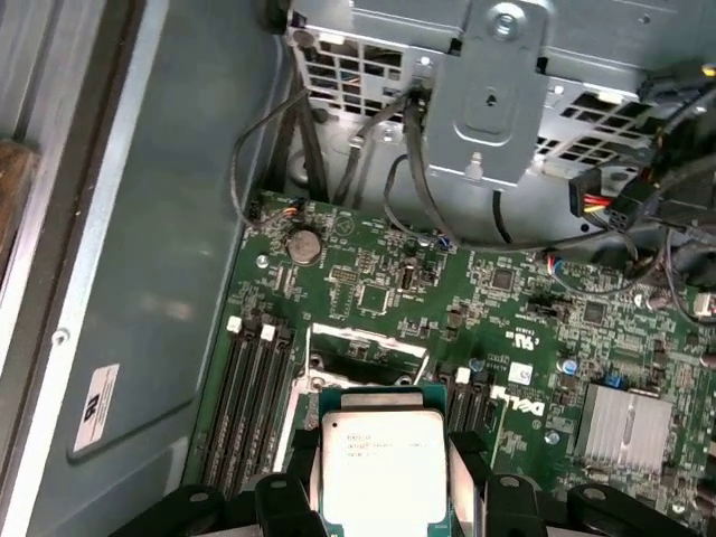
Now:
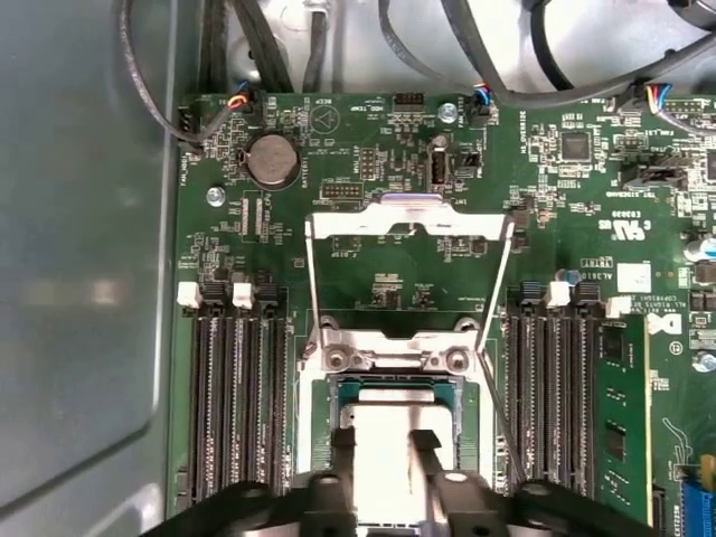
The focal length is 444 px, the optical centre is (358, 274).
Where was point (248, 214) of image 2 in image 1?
[281, 277]
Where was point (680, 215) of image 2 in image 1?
[559, 339]
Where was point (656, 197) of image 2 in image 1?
[546, 324]
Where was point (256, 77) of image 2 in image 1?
[305, 180]
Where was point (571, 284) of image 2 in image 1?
[473, 371]
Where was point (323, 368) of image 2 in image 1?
[308, 387]
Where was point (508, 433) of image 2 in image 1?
hidden
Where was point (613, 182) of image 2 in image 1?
[521, 308]
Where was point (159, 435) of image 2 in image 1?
[195, 408]
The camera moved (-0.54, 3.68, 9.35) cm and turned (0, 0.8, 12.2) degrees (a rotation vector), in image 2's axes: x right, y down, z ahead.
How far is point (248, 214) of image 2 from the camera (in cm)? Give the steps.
Same point in image 1: (281, 277)
Lens distortion: small
With the camera's turn undone = (281, 277) rotated by (0, -0.8, -12.2) degrees = (277, 294)
Disparity in y = 294 − 214 = 80 px
Pixels from centre = 294 − 274 = 20 px
Depth = (focal length × move down − pixels from centre × move ahead) ÷ disparity = (444 × 3.68 − 20 × 9.35) ÷ 80 = (1633.92 − 187) ÷ 80 = 1446.92 ÷ 80 = 18.1 cm
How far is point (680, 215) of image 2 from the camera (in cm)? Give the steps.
Same point in image 1: (559, 339)
Lens distortion: small
With the camera's turn undone = (559, 339) rotated by (0, -0.8, -12.2) degrees = (561, 296)
Disparity in x = 561 − 680 = -119 px
Pixels from centre = 561 − 358 = 203 px
Depth = (focal length × move right − pixels from centre × move ahead) ÷ disparity = (444 × (-0.54) − 203 × 9.35) ÷ (-119) = (-239.76 − 1898.05) ÷ (-119) = -2137.81 ÷ (-119) = 18.0 cm
